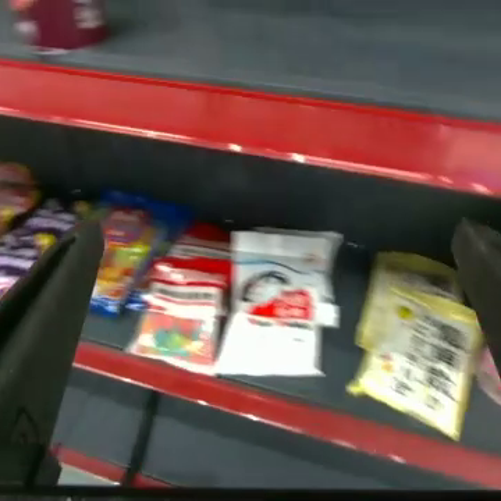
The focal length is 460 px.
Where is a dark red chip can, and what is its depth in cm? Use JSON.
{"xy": [61, 25], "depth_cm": 32.7}
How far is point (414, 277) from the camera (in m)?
0.72
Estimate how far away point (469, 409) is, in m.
0.59
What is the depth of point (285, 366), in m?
0.62
